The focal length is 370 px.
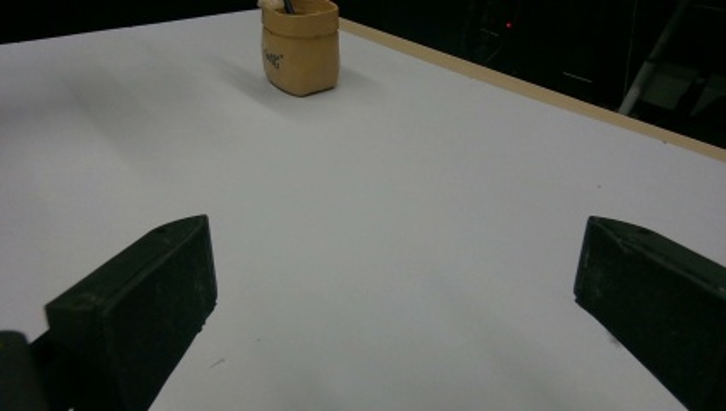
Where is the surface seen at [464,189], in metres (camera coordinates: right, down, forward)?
(0.073, -0.011, 0.267)

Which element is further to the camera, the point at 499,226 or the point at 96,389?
the point at 499,226

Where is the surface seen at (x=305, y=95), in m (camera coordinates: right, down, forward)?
(-0.057, -0.110, 0.373)

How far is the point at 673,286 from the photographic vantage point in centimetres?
6.6

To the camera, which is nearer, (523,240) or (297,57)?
(523,240)

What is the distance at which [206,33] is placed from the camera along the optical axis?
51.5 centimetres

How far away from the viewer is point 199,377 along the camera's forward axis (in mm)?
158

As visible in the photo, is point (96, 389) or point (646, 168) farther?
point (646, 168)

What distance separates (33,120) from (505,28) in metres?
1.912

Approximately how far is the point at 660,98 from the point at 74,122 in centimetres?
164.7

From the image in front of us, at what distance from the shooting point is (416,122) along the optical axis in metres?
0.343

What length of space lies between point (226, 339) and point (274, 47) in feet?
0.917

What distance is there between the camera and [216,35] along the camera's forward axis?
0.513m

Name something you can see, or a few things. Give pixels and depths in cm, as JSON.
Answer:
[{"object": "small tan sack-shaped pot", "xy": [300, 47], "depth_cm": 34.2}]

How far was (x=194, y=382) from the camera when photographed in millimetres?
156

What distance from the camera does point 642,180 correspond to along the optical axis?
0.929 ft

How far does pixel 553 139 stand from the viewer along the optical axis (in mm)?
327

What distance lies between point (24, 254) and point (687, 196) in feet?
1.415
